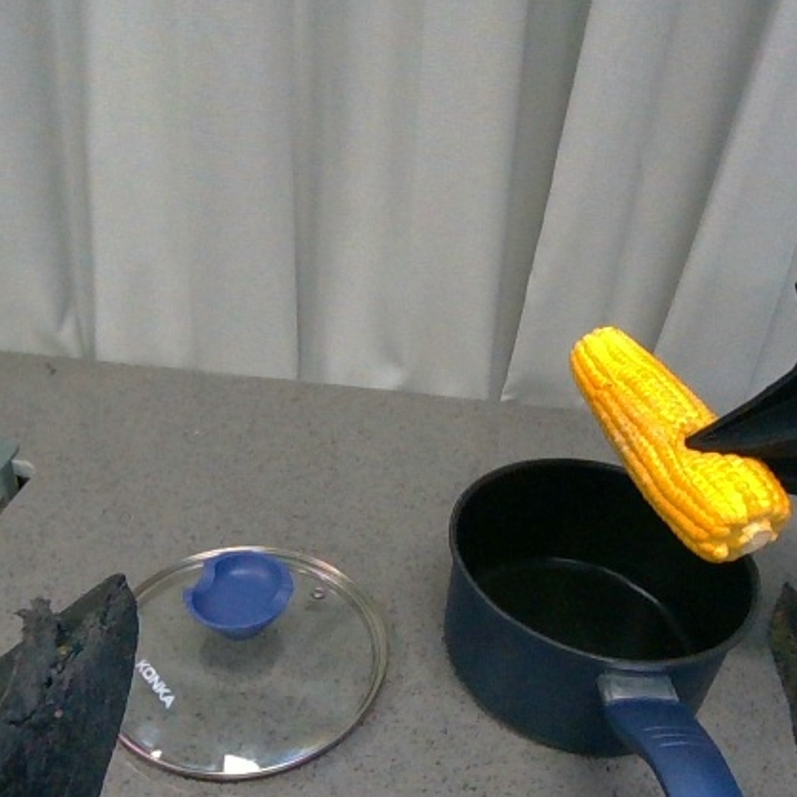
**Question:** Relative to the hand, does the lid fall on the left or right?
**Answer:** left

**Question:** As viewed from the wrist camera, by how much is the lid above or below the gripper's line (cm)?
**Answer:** 25.5 cm down

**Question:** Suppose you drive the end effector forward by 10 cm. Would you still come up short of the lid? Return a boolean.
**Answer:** true

